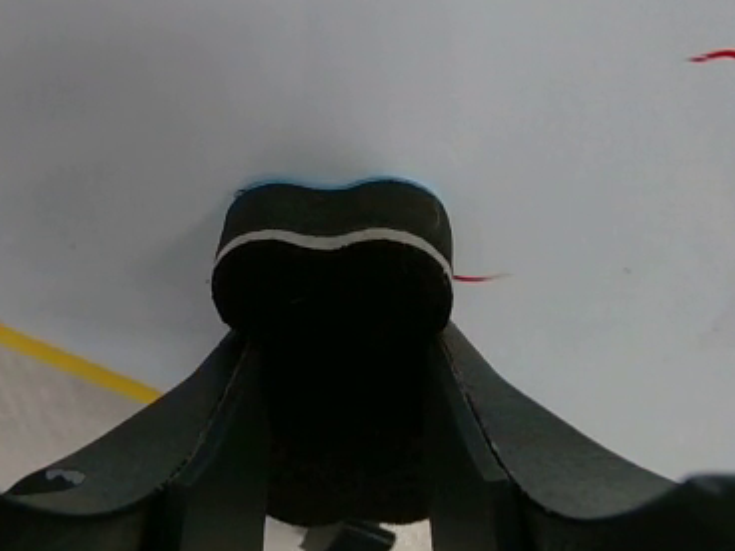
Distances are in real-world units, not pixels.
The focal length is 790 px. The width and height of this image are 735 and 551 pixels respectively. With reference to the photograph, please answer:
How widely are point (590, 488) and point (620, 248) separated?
0.06 m

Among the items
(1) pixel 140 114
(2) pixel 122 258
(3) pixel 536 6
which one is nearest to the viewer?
(3) pixel 536 6

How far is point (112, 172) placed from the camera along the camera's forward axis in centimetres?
12.8

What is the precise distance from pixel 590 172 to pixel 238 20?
5.5 cm

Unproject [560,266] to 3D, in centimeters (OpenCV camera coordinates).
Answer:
(3.0, -0.2, 12.4)

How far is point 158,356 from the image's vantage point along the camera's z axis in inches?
6.18

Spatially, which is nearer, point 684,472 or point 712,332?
point 712,332

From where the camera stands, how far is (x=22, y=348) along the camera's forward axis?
174 mm

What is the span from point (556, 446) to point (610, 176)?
0.147ft

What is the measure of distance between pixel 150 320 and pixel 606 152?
0.09 metres

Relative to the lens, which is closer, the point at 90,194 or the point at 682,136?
the point at 682,136

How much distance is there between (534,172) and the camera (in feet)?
0.38

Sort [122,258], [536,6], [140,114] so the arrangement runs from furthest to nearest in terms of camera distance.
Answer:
[122,258]
[140,114]
[536,6]

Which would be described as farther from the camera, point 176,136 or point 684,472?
point 684,472

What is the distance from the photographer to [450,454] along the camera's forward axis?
9.3 centimetres

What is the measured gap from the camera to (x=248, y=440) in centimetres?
9.5

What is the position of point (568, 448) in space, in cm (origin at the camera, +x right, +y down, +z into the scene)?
(2.2, 1.9, 8.6)

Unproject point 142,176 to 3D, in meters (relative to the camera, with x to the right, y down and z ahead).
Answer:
(-0.037, -0.016, 0.127)

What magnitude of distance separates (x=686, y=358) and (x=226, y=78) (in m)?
0.09

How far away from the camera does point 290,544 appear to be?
8.23 inches

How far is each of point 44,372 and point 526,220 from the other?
0.408 feet

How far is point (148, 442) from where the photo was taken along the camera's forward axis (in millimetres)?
86

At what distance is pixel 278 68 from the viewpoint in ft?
0.36
